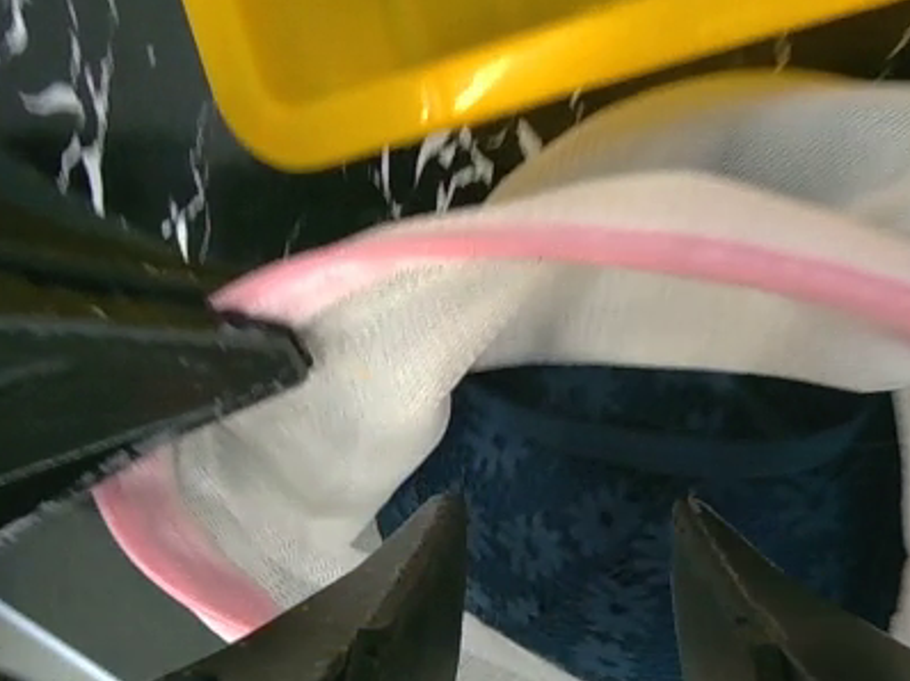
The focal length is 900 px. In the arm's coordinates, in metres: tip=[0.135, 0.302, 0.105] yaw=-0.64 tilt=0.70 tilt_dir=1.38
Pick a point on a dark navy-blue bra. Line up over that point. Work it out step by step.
Dark navy-blue bra: at (620, 506)
Where the gripper would land: (604, 478)
Gap right in the picture ≈ 0.004 m
Gap up in the picture ≈ -0.005 m
Picture right, in the arm's axes = (cos(yaw), sin(yaw)) = (cos(-0.64), sin(-0.64)) = (0.802, -0.597)
Picture up, in the arm's axes = (-sin(yaw), cos(yaw)) = (0.597, 0.802)
Move = gap right × picture right + gap up × picture up = 0.004 × (0.802, -0.597) + (-0.005) × (0.597, 0.802) = (0.000, -0.006) m
Target = tip + move = (0.135, 0.302) + (0.000, -0.006) = (0.135, 0.296) m
Length of the move = √(0.000² + (-0.006)²) = 0.006 m
Already lined up (within 0.02 m)? 0.006 < 0.02, so yes
